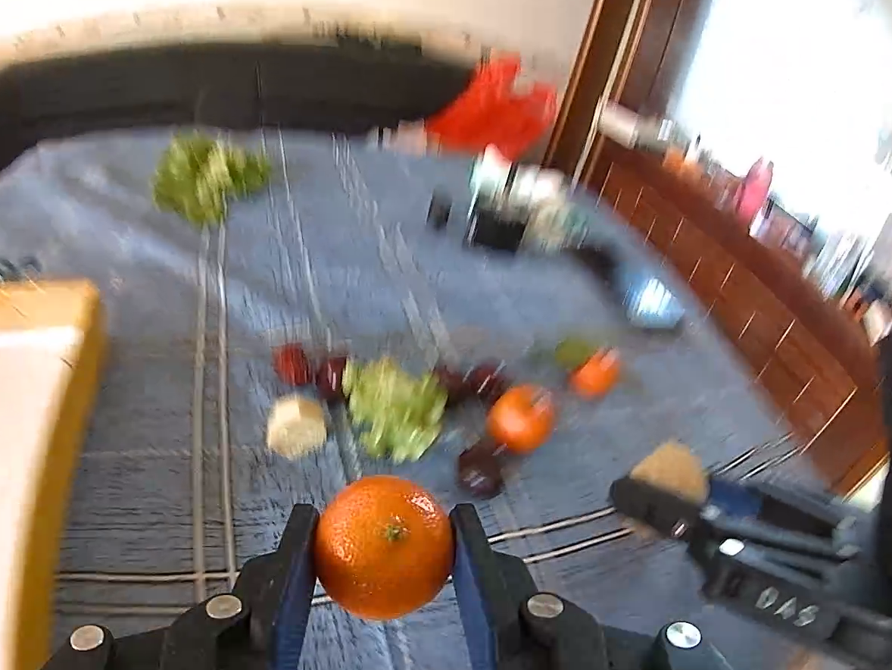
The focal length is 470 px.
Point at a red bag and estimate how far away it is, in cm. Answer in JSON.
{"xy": [485, 116], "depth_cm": 105.7}
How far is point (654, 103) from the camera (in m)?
1.12
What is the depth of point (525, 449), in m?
0.27
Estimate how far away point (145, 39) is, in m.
1.08
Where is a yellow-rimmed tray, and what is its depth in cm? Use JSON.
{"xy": [10, 386], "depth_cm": 22.3}
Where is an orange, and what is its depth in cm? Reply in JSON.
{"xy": [385, 540], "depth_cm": 10.2}
